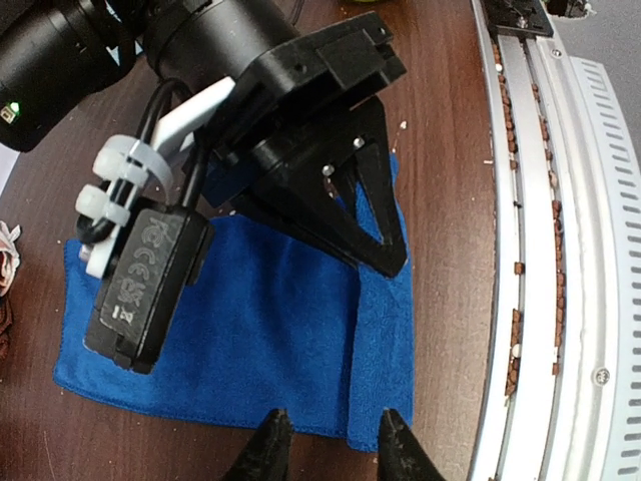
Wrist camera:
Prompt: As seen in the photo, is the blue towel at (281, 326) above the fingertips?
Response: Yep.

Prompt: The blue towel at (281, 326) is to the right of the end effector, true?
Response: Nope

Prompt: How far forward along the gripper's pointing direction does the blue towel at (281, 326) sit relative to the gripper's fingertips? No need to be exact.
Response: 0.10 metres ahead.

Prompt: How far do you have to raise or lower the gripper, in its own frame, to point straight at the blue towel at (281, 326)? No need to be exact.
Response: It's 0.04 metres down in the gripper's frame.

